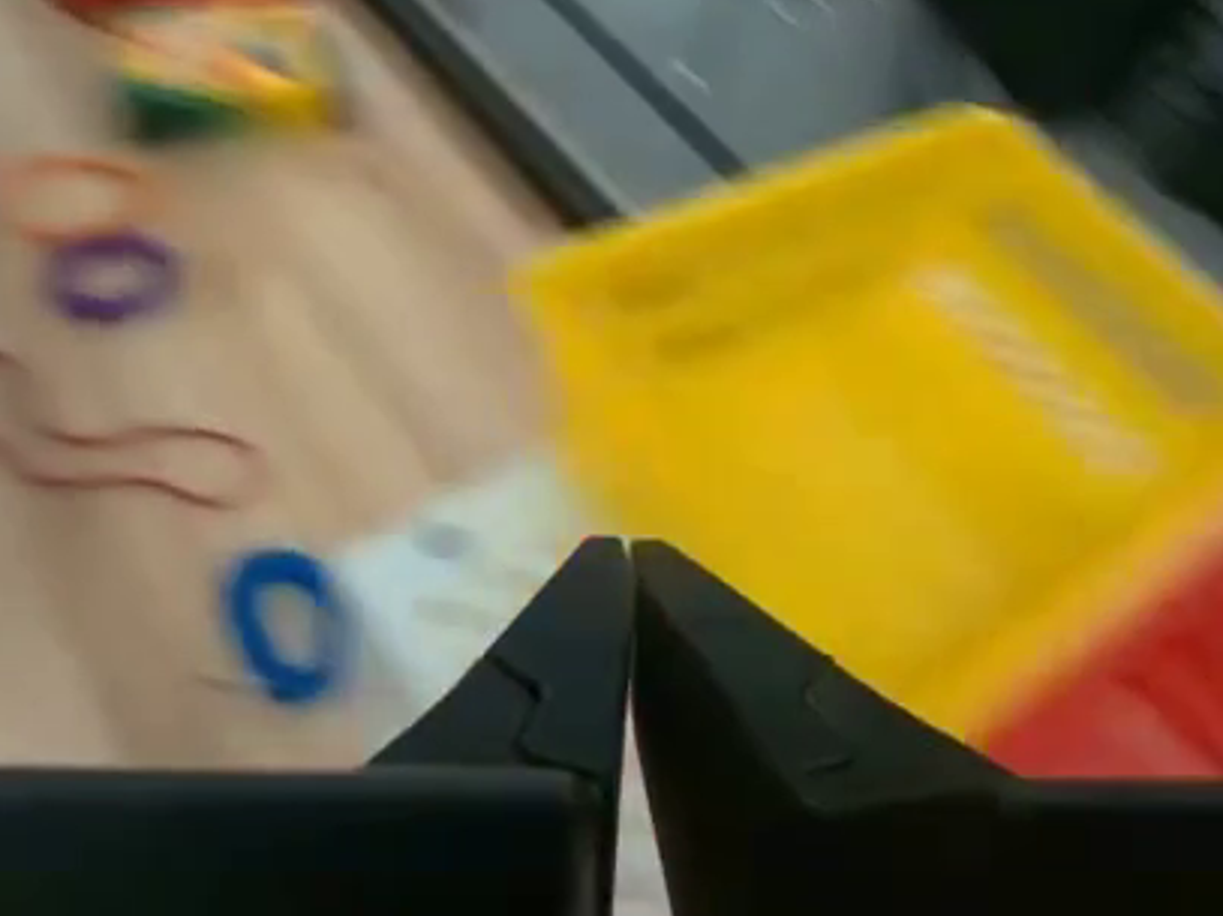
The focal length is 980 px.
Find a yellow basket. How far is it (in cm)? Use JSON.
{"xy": [921, 397], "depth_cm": 26.6}
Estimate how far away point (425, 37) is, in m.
0.535
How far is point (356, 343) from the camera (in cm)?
42.0
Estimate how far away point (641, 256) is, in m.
0.205
